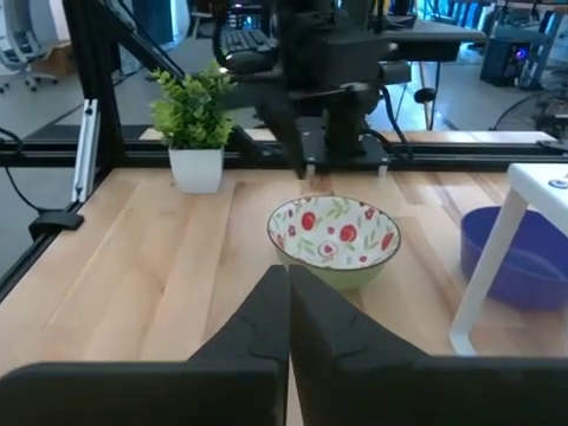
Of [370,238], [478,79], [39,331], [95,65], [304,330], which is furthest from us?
[478,79]

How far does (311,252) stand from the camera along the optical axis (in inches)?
15.55

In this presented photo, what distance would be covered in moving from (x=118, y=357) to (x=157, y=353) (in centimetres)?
3.0

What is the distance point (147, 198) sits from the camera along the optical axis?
0.500 meters

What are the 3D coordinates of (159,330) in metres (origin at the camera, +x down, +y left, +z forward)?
(0.098, 0.104, 0.313)

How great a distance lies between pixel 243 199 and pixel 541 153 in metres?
0.484

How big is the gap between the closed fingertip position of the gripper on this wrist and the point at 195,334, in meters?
0.231

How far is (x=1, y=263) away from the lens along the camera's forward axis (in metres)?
1.567

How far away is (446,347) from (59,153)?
1.923ft

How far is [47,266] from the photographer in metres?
0.375

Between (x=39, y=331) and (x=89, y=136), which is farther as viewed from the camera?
(x=89, y=136)

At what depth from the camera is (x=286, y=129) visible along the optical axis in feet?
1.193

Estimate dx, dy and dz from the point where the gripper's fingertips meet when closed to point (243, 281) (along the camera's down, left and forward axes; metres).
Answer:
(0.047, 0.041, 0.261)

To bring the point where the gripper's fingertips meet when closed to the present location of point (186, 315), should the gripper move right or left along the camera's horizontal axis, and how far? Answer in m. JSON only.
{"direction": "left", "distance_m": 0.087}

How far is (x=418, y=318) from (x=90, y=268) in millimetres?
316

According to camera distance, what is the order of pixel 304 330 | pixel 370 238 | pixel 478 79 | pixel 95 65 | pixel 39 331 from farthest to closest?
pixel 478 79 > pixel 95 65 > pixel 370 238 > pixel 39 331 > pixel 304 330

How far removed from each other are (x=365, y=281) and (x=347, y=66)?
0.189 metres

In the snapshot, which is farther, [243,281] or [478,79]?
[478,79]

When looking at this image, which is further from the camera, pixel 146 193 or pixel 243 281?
pixel 146 193

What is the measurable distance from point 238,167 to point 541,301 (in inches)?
15.77

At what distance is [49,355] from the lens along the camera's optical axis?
28.6cm

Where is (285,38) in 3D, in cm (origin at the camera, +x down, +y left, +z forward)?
(-15.6, -0.1, 34.6)

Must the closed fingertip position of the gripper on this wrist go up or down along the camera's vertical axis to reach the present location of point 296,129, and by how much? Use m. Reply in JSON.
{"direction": "up", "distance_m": 0.097}

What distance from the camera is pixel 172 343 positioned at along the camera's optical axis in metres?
0.303

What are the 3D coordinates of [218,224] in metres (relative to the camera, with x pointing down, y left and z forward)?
(0.013, 0.079, 0.452)

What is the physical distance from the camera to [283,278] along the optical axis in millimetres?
94

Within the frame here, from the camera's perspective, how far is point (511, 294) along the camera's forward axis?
0.349 metres
